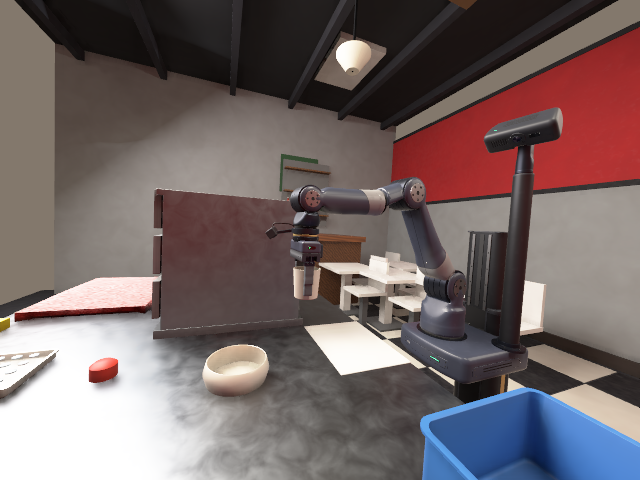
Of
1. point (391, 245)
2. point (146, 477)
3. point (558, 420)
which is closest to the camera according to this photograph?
point (146, 477)

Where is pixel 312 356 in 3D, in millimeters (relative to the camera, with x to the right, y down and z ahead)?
(-23, 362, 764)

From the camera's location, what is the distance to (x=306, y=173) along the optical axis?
201.30 inches

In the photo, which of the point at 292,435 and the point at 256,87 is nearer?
the point at 292,435

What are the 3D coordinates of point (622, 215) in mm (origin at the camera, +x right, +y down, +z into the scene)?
(3025, -245, 2455)

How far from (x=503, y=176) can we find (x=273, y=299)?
3.979 metres

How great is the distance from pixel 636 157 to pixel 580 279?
129.9cm

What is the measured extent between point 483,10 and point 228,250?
3879mm

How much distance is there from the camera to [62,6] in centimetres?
299.9

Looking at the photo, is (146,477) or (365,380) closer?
(146,477)

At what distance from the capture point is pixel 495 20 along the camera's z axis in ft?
9.436

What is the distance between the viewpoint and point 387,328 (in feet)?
10.135

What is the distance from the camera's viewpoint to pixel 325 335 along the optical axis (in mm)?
910

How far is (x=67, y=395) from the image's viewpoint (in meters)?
0.543

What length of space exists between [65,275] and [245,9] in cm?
463.2

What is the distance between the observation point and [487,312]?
899 millimetres

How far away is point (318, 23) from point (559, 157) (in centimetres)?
335.0

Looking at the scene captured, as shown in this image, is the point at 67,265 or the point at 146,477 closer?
the point at 146,477

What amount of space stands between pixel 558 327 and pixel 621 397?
100.8 centimetres

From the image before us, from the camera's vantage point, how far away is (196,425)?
48.2cm

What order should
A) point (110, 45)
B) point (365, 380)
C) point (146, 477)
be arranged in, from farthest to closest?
point (110, 45), point (365, 380), point (146, 477)

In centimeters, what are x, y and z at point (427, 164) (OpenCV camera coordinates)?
(213.3, -149.8, 487.0)

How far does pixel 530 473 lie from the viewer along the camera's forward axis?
1.364 ft
